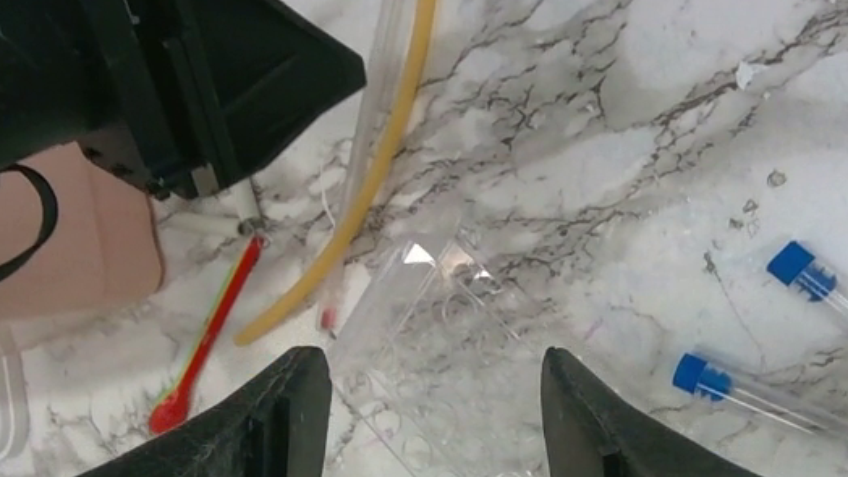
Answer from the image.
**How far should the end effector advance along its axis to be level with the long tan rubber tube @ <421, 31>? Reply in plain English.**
Close to 7.7 inches.

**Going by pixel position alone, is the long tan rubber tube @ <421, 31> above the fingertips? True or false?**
True.

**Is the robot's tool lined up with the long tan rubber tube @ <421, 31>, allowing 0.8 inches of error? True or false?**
False.

